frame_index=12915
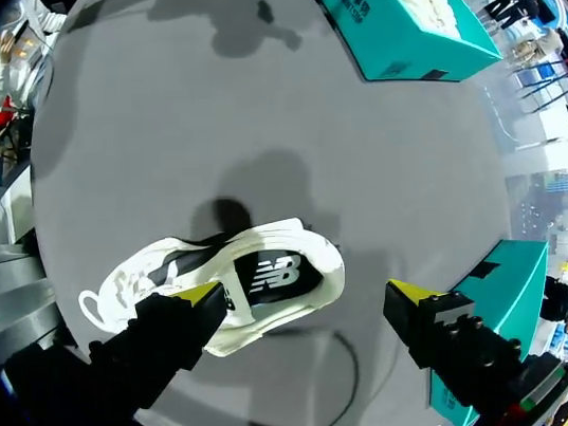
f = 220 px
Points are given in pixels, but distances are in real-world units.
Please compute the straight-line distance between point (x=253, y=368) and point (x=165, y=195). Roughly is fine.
The real-world distance between point (x=253, y=368) and point (x=165, y=195) is approximately 0.26 meters.
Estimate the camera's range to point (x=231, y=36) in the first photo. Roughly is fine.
Measured from the camera, point (x=231, y=36) in the first photo is 0.26 meters away.
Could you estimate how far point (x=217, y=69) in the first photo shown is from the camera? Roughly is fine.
The picture puts point (x=217, y=69) in the first photo shown at a depth of 0.25 meters.
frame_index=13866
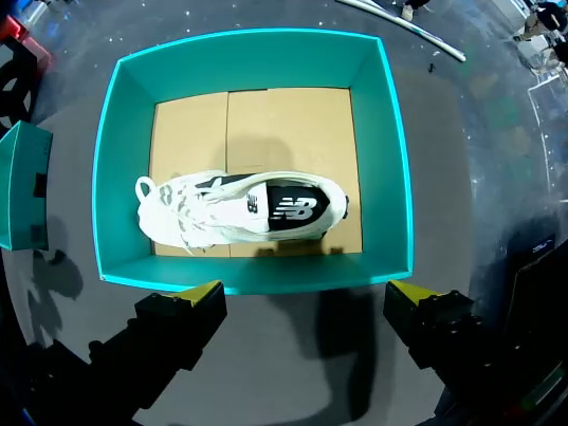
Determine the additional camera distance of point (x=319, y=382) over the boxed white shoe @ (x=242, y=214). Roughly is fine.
Point (x=319, y=382) sits deeper in the scene than the boxed white shoe @ (x=242, y=214), by 0.10 meters.
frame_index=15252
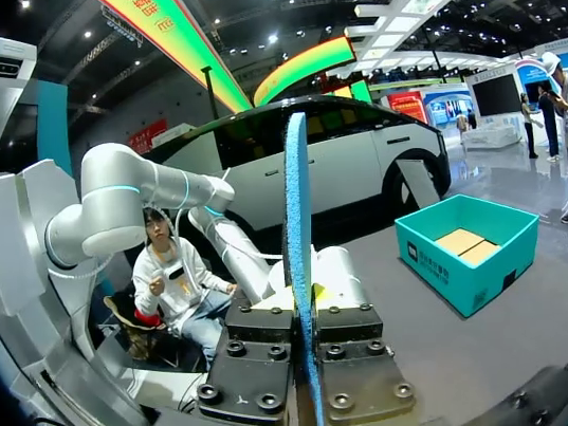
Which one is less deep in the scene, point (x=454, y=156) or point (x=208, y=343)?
Out of point (x=454, y=156) and point (x=208, y=343), closest to the camera is point (x=208, y=343).
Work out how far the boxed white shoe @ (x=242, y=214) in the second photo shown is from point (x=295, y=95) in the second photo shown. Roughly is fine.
Between the boxed white shoe @ (x=242, y=214) in the second photo shown and point (x=295, y=95) in the second photo shown, the distance is 0.23 meters.
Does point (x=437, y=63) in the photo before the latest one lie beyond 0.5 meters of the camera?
Yes
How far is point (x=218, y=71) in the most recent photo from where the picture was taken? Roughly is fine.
Point (x=218, y=71) in the most recent photo lies at roughly 5.04 meters from the camera.
